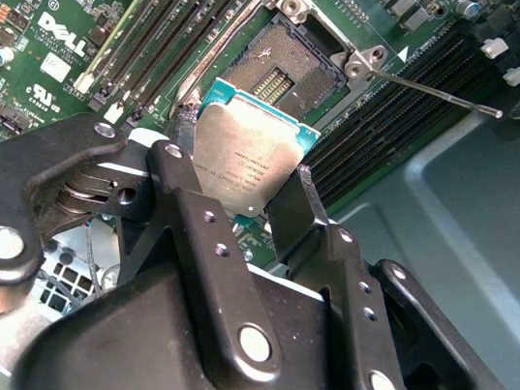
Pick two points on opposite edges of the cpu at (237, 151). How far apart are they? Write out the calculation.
Real span ~ 4.1 cm
Endpoints: (194, 127), (287, 178)
Span in pixels = sqrt((287 - 194)**2 + (178 - 127)**2) = 106 px
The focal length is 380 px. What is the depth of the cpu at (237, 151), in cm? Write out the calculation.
Distance = focal length * real span / span in pixels = 380 * 4.1 / 106 = 14.7 cm
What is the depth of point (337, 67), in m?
0.196
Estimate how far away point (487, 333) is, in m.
0.143
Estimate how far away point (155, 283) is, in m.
0.072
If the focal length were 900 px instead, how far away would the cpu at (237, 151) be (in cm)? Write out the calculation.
Distance = focal length * real span / span in pixels = 900 * 4.1 / 106 = 34.8 cm
